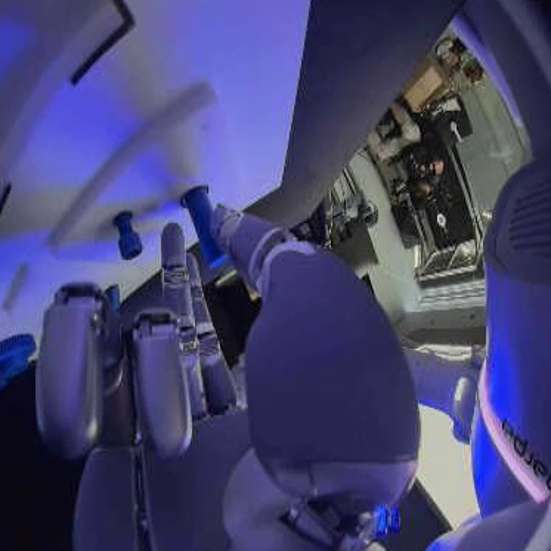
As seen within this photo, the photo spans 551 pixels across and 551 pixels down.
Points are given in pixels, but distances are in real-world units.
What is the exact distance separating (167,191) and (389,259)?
3273 millimetres

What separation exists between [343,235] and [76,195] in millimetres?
1568

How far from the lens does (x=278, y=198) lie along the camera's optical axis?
287 mm

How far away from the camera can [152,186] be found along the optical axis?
0.09 meters

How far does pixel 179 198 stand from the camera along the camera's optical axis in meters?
0.12

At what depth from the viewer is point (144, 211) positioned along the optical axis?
10.3 cm

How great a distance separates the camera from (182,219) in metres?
0.15

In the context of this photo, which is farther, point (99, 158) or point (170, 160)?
point (170, 160)

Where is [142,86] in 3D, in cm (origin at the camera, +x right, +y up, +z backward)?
(-4.4, 5.5, -4.9)

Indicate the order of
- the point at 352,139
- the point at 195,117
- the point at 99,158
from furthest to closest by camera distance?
the point at 352,139, the point at 195,117, the point at 99,158

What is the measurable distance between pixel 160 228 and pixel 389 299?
3342 mm

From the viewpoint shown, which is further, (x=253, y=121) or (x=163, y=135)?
(x=253, y=121)

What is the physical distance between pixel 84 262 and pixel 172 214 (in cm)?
6.8

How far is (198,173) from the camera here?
11.3 centimetres

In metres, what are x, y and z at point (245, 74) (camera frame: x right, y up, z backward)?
(-0.011, 0.075, -0.076)

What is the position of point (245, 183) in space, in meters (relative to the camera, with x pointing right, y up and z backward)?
(-0.025, 0.067, -0.173)

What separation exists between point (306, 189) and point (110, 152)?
1.014 ft

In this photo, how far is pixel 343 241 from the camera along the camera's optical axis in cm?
149.4

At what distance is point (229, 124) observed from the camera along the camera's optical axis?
98 mm

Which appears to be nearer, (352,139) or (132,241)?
(132,241)

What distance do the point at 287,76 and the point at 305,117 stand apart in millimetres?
54

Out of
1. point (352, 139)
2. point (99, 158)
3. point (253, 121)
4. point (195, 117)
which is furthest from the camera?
point (352, 139)

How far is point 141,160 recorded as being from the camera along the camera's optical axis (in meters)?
0.07
